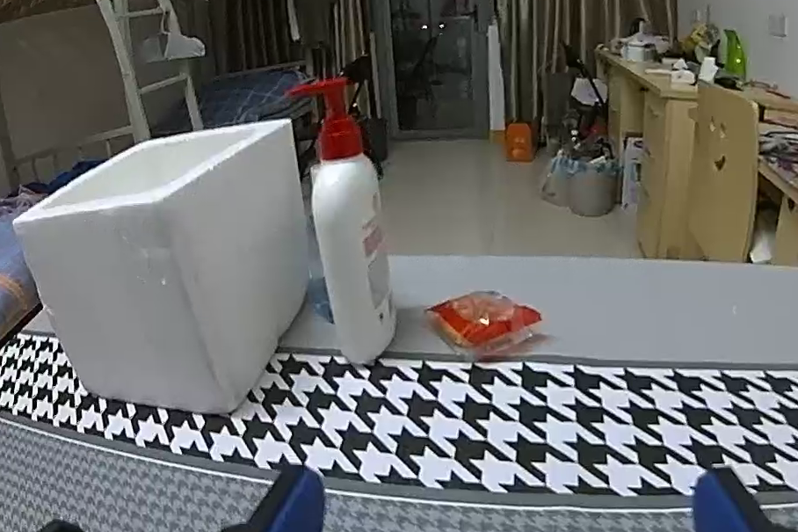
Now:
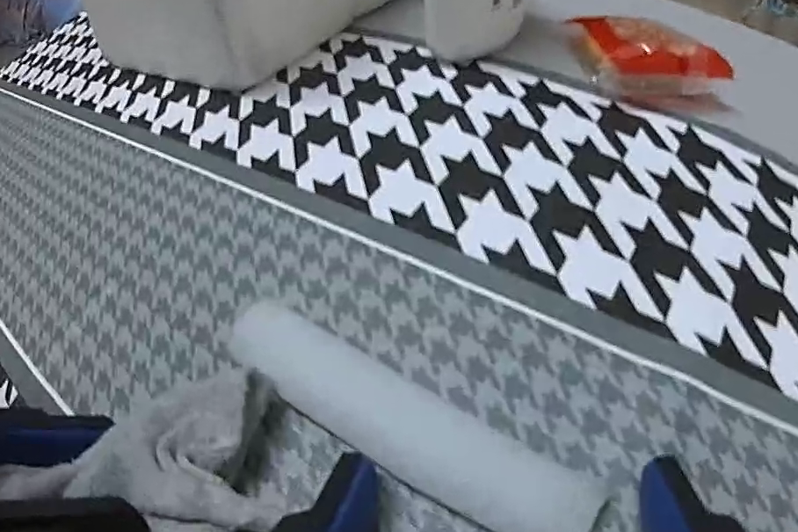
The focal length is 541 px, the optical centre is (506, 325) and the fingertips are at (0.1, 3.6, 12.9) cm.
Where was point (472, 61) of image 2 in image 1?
[375, 360]
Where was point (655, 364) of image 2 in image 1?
[547, 507]
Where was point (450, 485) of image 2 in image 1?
out of view
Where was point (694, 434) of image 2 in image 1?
out of view
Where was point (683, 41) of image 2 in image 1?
[504, 307]
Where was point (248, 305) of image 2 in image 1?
out of view
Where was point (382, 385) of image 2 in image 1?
out of view
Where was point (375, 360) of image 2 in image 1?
out of view
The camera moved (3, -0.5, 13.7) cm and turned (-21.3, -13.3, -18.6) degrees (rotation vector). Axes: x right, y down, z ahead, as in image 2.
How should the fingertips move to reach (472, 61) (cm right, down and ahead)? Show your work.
In image 1: (375, 360)
Lens distortion: too large to triangulate
Depth ≈ 24.2 cm
Right of the camera ≈ -1.7 cm
Down from the camera ≈ -13.0 cm
From the fingertips = (right, down, depth) - fingertips = (-1.7, -13.0, 24.2) - (0.1, 3.6, 12.9) = (-1.8, -16.6, 11.3) cm
Between the fingers? no
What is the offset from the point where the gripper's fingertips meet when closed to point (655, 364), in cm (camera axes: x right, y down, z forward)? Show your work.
In image 1: (547, 507)
Lens distortion: too large to triangulate
Depth ≈ 14.8 cm
Right of the camera = (x - centre x) × depth / focal length = (655 - 506) × 14.8 / 541 = 4.1 cm
Down from the camera = (y - centre y) × depth / focal length = (364 - 325) × 14.8 / 541 = 1.1 cm
From the fingertips = (right, down, depth) - fingertips = (4.1, 1.1, 14.8) - (0.1, 3.6, 12.9) = (4.0, -2.5, 1.9) cm
Between the fingers? no
